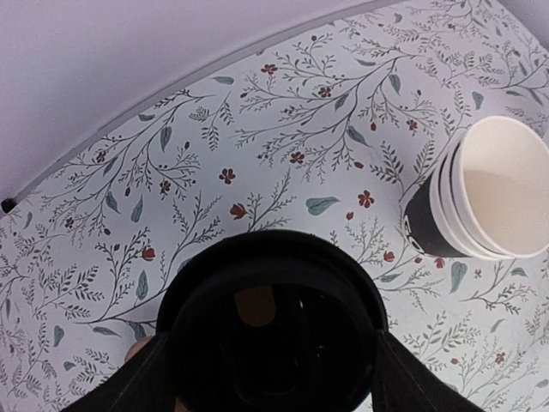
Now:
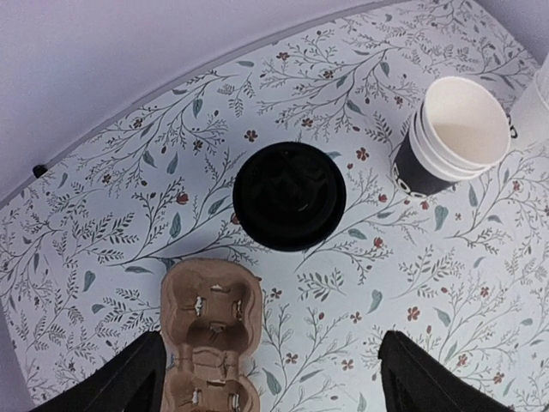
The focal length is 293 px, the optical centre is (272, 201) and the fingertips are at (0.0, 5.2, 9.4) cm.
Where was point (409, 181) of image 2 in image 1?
[423, 242]
